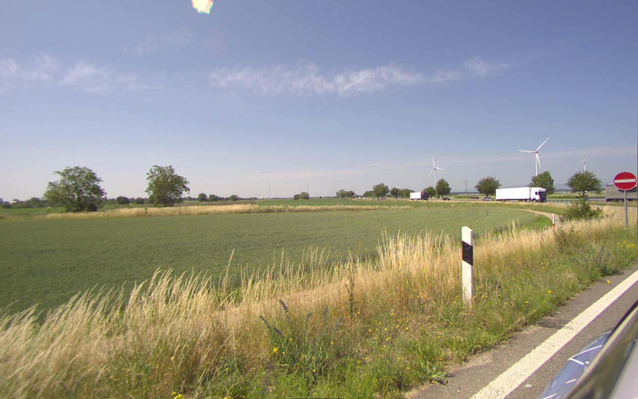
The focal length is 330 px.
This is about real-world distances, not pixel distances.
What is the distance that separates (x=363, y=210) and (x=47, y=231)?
1685 inches

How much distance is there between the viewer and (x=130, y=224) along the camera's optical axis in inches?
1509

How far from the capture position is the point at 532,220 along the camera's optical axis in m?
36.1

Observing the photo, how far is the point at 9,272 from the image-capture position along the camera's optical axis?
15566 millimetres

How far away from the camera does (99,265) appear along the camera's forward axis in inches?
651

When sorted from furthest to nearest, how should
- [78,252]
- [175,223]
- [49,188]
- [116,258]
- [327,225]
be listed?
[49,188] → [175,223] → [327,225] → [78,252] → [116,258]

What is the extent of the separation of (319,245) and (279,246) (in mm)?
2548

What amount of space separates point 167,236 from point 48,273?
38.5 feet

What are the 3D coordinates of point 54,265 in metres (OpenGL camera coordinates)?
(-13.49, -3.49, -17.08)

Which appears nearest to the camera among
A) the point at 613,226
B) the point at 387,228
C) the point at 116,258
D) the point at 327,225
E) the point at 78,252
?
the point at 613,226

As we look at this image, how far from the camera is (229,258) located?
1742 cm

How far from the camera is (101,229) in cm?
3300

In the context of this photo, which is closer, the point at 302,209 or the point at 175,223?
the point at 175,223

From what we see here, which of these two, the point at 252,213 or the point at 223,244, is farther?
the point at 252,213

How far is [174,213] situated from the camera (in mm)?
56043

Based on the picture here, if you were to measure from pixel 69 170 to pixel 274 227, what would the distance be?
227 ft

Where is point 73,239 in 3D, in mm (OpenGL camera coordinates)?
(-19462, -3409, -26650)

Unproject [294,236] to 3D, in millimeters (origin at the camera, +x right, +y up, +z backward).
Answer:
(-1640, -3167, -26829)

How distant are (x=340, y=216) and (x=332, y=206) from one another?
18319 millimetres

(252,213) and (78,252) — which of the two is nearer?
(78,252)

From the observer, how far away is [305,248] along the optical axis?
66.8 feet

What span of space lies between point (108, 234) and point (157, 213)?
27.3 metres

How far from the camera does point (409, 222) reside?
35163 mm
